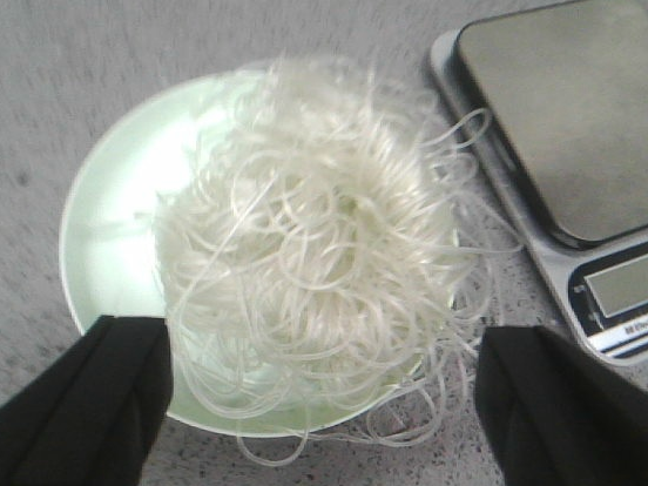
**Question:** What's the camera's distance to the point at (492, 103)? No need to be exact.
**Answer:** 12 inches.

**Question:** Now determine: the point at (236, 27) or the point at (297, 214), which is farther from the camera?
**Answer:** The point at (236, 27).

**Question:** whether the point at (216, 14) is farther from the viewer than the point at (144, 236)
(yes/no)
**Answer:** Yes.

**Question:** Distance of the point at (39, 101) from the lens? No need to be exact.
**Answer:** 12 inches.

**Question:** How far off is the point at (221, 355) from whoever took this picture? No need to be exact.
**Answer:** 10 inches.

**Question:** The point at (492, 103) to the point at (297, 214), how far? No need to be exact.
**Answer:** 5 inches.

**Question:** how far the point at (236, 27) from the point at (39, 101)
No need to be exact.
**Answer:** 5 inches.

